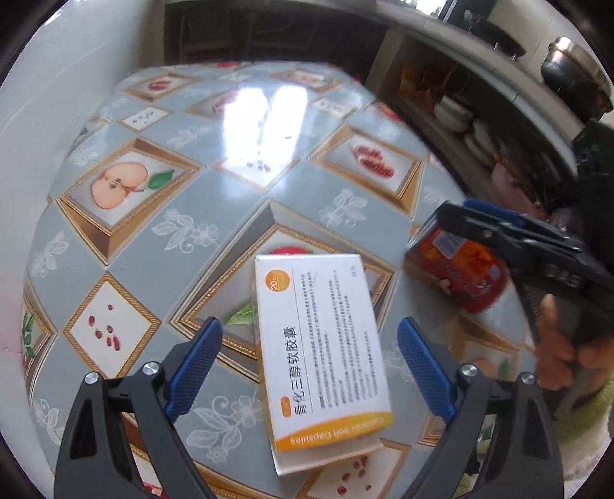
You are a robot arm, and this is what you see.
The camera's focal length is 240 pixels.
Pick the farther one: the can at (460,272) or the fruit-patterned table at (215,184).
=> fruit-patterned table
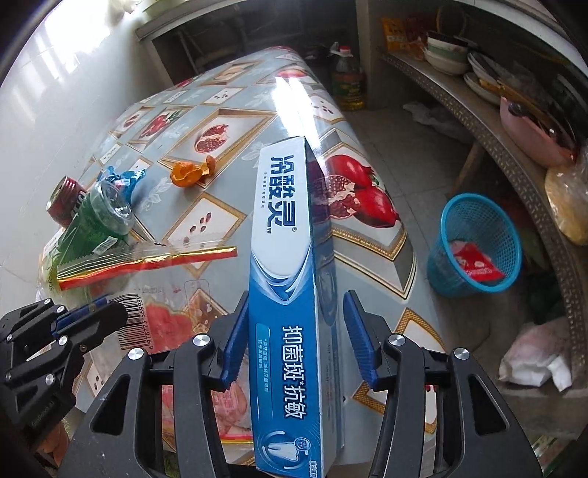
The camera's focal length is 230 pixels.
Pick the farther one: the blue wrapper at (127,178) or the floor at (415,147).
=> floor
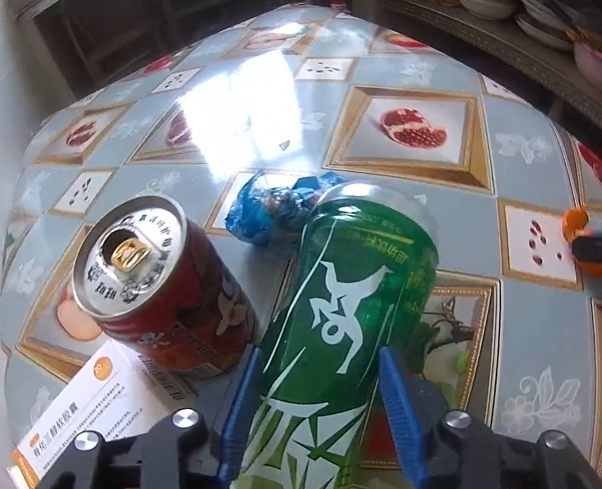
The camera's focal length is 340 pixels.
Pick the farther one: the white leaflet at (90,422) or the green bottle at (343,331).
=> white leaflet
